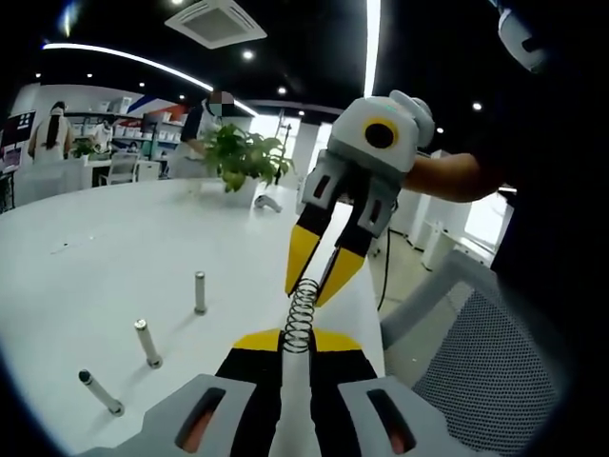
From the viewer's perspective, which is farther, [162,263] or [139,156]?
[139,156]

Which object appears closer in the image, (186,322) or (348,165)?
(348,165)

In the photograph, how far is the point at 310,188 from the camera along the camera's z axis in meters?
0.157

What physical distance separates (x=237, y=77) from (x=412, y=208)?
210.93 inches

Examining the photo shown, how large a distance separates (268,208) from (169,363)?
75.6 cm

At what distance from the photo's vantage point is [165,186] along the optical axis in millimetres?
870

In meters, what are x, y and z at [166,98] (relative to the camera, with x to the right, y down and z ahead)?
(-3.189, -3.225, 3.086)

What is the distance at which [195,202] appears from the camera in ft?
2.276

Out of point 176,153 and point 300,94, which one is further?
point 300,94

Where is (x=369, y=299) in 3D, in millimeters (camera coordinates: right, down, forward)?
(125, 117, 342)

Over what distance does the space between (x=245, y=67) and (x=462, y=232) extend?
5.786 meters

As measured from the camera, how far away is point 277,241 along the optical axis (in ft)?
1.695

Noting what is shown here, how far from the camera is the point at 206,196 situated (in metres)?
0.826

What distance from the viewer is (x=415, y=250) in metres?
4.318

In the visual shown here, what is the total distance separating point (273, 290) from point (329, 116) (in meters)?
5.454

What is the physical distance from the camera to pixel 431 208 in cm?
404.0

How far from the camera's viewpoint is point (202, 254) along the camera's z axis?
352 millimetres

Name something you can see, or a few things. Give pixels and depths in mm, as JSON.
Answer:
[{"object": "potted plant", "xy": [243, 153], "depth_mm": 701}]
